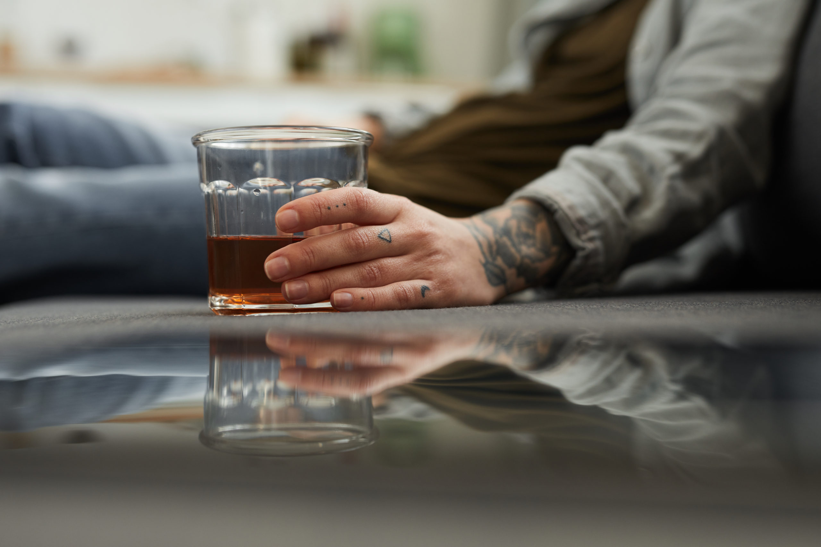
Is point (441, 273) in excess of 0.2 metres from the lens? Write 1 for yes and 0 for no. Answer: 1
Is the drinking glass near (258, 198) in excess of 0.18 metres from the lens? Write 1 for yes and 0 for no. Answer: 1
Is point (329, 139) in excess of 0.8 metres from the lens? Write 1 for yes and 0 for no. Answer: 0
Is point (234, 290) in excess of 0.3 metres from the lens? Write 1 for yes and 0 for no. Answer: 1
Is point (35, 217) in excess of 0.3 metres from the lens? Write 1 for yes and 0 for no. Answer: 1
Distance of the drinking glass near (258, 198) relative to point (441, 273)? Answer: 10.0 centimetres
